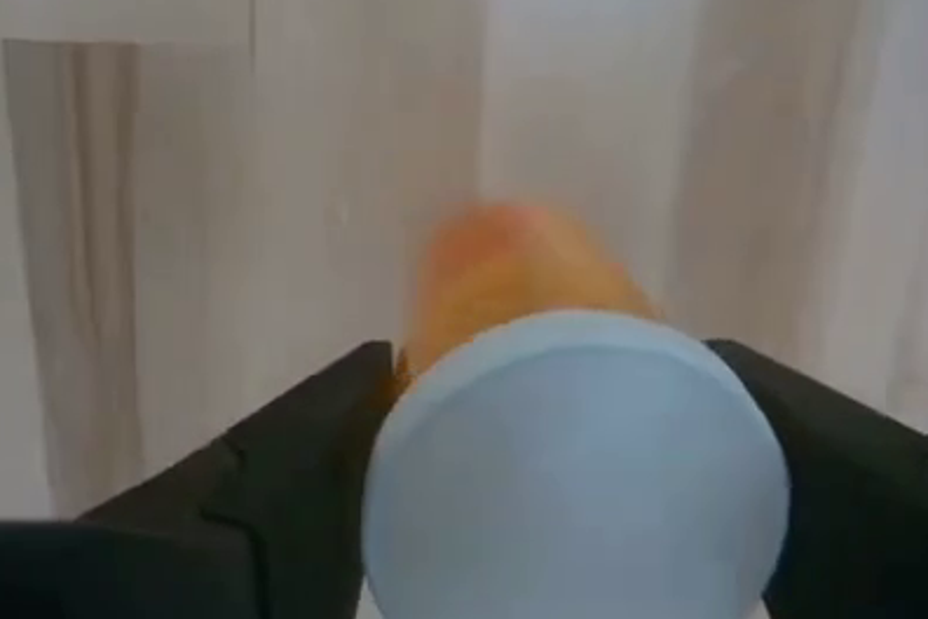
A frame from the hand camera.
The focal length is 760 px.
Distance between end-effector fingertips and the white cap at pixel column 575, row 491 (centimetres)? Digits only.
2.6

